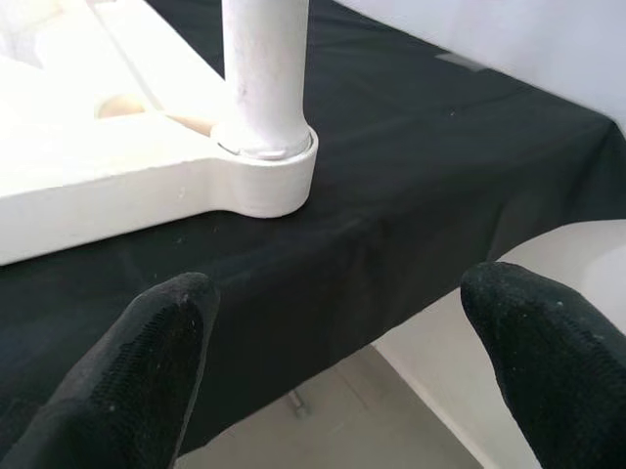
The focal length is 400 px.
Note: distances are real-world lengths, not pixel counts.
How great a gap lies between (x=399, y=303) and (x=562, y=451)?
22.3cm

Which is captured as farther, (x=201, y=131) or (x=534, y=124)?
(x=534, y=124)

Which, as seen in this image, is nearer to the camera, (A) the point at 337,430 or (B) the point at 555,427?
(B) the point at 555,427

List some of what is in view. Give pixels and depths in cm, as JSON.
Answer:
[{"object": "leg socket", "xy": [261, 171], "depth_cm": 22.4}]

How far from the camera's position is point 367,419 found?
83.8 cm

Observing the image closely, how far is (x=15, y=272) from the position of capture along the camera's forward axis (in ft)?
0.649

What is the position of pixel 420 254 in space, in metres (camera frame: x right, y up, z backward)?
(0.075, -0.015, -0.287)

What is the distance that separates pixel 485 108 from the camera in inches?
16.34

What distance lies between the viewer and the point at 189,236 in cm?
22.7

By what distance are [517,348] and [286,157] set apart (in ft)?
0.557

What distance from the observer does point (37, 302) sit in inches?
7.34

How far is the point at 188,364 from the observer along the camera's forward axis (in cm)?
8.1

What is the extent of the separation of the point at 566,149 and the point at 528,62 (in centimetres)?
16.5

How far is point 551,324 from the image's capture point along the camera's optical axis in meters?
0.070

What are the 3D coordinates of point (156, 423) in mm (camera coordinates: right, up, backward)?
(-27, -32, -67)

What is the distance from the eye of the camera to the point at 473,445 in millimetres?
791

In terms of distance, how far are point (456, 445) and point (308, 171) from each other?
80.6 centimetres

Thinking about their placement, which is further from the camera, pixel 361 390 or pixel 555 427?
pixel 361 390
